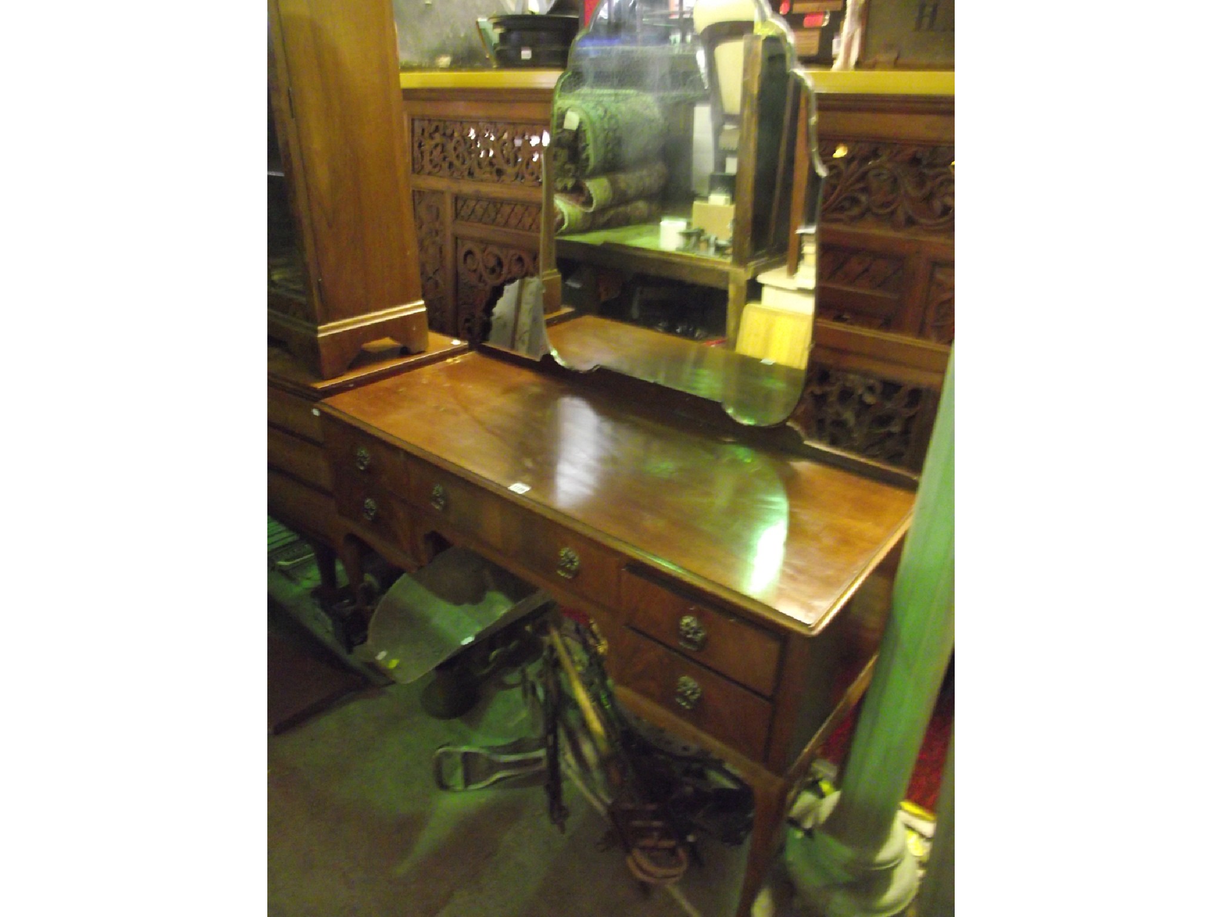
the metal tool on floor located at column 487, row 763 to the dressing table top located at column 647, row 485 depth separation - 0.50 meters
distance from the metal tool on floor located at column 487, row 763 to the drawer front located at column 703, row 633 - 0.92 meters
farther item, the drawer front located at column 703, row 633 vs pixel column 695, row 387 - pixel column 695, row 387
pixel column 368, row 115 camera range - 1.67 meters
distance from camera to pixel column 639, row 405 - 1.65 meters
